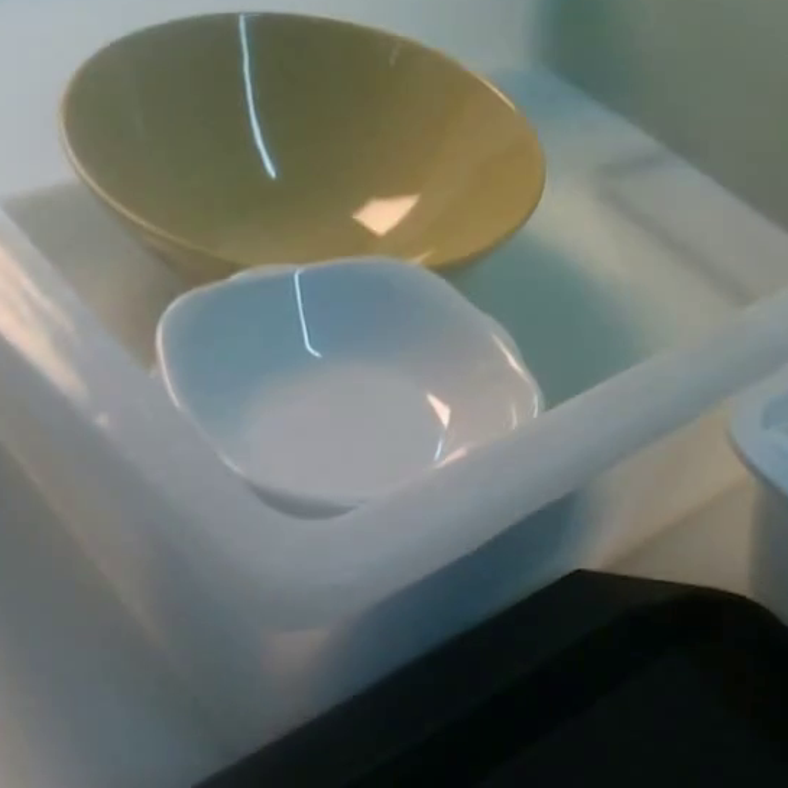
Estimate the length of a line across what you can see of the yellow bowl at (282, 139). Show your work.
Real size ≈ 22.4 cm
Opposite edges: (66, 152), (534, 132)
Size in pixels = √((534 - 66)² + (152 - 132)²) = 468 px
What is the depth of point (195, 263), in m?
0.55
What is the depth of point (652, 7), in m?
0.83
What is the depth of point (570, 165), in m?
0.84
